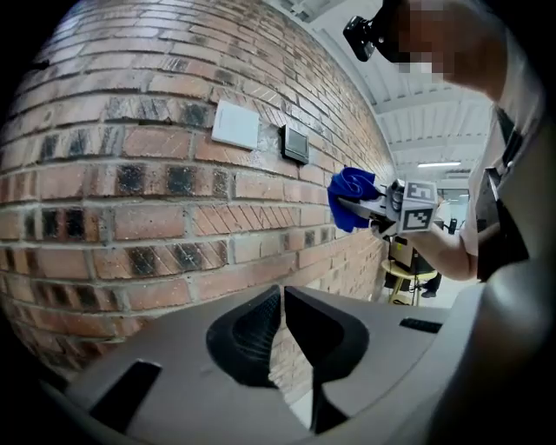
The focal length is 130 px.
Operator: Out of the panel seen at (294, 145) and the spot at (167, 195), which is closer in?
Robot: The panel seen at (294, 145) and the spot at (167, 195) differ in depth, and the closer of them is the spot at (167, 195).
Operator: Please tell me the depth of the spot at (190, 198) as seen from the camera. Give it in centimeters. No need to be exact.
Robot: The spot at (190, 198) appears at a camera distance of 18 cm.
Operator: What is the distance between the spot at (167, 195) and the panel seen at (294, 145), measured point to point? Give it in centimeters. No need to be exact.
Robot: As the crow flies, the spot at (167, 195) to the panel seen at (294, 145) is 29 cm.
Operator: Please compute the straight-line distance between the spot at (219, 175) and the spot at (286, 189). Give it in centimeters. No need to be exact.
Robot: The distance of the spot at (219, 175) from the spot at (286, 189) is about 16 cm.
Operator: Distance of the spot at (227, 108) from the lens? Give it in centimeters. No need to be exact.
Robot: The image puts the spot at (227, 108) at a depth of 19 cm.
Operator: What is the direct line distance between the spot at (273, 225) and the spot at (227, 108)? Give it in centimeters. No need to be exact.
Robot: The vector from the spot at (273, 225) to the spot at (227, 108) has a length of 26 cm.
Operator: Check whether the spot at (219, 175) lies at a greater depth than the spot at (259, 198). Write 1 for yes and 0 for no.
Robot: 0
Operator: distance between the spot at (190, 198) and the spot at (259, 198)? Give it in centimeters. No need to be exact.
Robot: The 3D distance between the spot at (190, 198) and the spot at (259, 198) comes to 13 cm.
